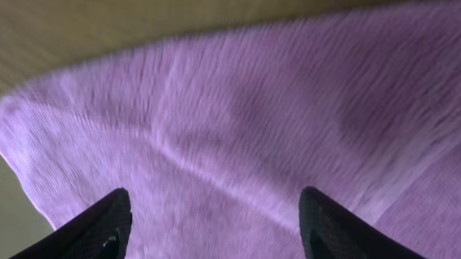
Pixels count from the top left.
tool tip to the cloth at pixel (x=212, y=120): 6.5 cm
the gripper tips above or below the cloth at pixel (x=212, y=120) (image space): below
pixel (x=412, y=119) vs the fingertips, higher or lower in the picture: higher
